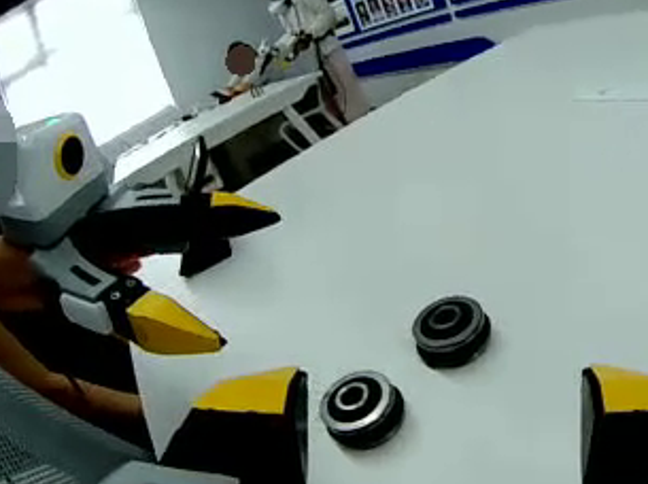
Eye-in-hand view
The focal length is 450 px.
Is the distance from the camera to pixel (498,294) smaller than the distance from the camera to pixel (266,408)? No.
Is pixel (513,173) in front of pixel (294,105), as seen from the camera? Yes.
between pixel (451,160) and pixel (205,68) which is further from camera Pixel (205,68).
